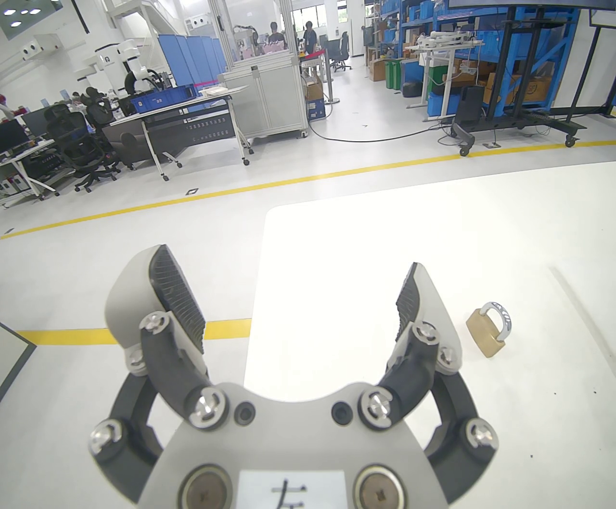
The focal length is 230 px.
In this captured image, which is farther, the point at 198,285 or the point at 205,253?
the point at 205,253

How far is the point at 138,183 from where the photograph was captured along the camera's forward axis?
2890 millimetres

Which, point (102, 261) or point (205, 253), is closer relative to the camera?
point (205, 253)

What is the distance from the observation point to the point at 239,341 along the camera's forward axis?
3.543 feet

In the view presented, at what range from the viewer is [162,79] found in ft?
9.652

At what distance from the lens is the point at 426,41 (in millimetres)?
2244

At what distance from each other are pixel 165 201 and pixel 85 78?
2.937 m

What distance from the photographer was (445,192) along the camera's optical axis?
459mm

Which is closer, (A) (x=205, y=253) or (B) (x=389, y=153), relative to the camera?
(A) (x=205, y=253)

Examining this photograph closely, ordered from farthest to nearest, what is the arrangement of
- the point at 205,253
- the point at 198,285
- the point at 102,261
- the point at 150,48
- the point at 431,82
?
the point at 150,48
the point at 431,82
the point at 102,261
the point at 205,253
the point at 198,285

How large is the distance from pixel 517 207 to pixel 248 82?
3064 millimetres

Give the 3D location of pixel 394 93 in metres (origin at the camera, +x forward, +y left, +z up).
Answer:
(3.848, -1.638, 2.771)

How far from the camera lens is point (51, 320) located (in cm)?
141.1

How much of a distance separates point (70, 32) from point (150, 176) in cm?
393.8

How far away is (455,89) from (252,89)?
233.0 cm

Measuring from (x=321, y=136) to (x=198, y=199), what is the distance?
1701mm

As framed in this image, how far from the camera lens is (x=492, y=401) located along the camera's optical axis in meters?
0.216

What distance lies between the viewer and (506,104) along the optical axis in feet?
6.984

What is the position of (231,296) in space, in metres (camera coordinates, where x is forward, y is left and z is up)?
(1.301, 0.383, -0.237)

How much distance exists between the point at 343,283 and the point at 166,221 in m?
2.122

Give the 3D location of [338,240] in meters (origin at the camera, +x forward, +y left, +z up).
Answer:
(0.411, -0.070, 0.025)

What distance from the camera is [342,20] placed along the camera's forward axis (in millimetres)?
5530

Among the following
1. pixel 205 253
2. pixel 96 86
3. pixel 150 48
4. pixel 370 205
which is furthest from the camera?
pixel 150 48
